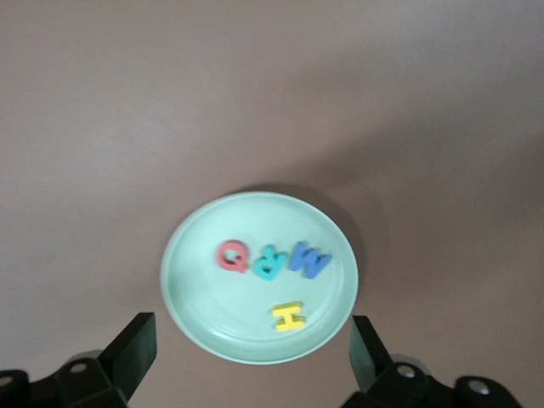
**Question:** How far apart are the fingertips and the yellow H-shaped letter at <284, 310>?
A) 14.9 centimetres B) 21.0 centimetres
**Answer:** B) 21.0 centimetres

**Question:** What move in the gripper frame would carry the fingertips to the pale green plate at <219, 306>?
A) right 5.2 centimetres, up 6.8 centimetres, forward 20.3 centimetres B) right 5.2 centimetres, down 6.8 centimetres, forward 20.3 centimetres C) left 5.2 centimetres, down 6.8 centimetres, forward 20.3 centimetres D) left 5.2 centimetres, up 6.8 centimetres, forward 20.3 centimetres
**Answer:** C) left 5.2 centimetres, down 6.8 centimetres, forward 20.3 centimetres

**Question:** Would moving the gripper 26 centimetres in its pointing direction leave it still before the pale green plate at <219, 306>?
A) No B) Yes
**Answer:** A) No

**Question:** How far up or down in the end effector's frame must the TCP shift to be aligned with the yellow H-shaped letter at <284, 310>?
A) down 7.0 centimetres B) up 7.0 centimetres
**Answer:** A) down 7.0 centimetres

